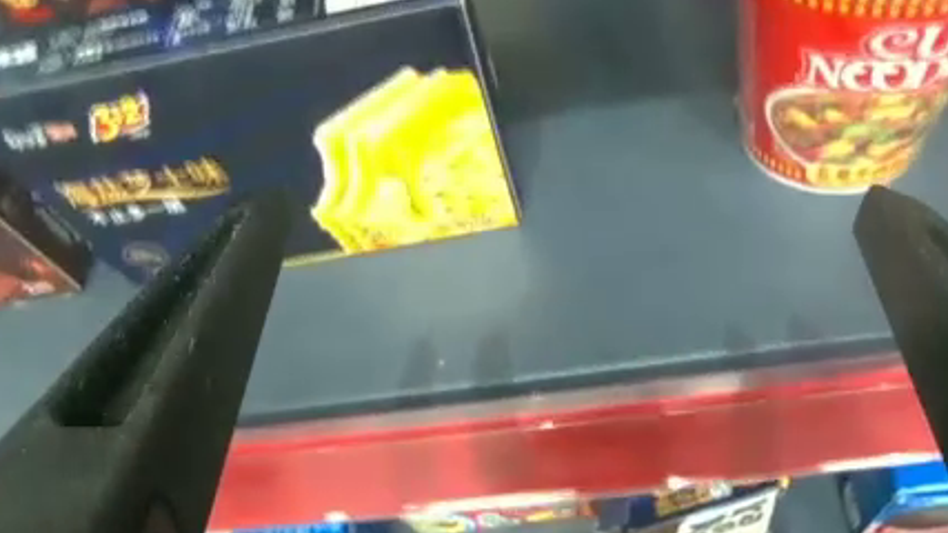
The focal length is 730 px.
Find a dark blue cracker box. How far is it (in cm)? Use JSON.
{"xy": [298, 83], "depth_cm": 21.8}
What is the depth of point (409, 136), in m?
0.240
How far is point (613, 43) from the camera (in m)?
0.335
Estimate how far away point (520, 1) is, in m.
0.363
